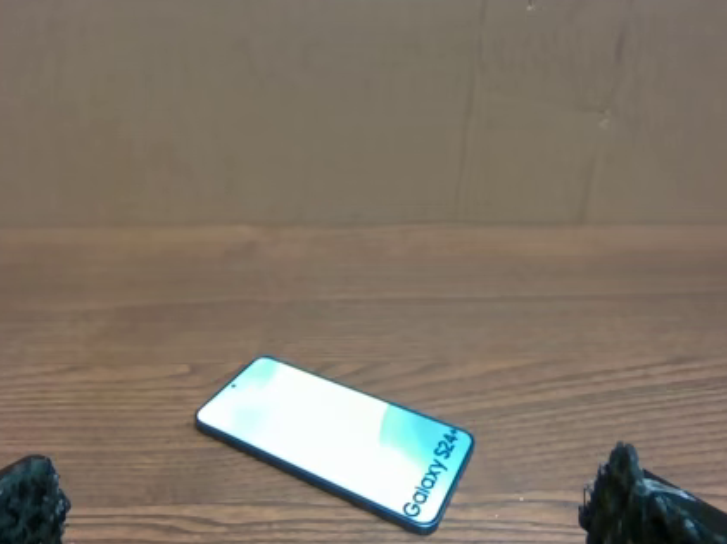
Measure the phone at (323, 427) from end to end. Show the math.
True size ≈ 15.6 cm
Edge pixels: (229, 384), (455, 488)
Size in pixels = √((455 - 229)² + (488 - 384)²) = 249 px
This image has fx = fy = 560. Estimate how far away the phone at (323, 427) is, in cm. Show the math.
Depth = focal length × true size / size in pixels = 560 × 15.6 / 249 = 35.1 cm
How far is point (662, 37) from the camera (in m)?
0.550
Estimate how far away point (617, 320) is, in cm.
45.7
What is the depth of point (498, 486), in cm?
30.8
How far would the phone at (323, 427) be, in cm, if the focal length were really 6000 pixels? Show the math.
Depth = focal length × true size / size in pixels = 6000 × 15.6 / 249 = 375.9 cm
